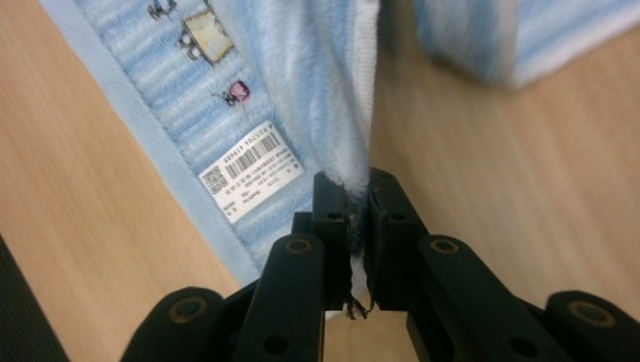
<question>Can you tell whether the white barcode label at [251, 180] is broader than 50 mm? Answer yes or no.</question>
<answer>no</answer>
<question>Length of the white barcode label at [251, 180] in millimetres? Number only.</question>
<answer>41</answer>
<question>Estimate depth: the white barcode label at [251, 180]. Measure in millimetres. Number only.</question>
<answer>146</answer>
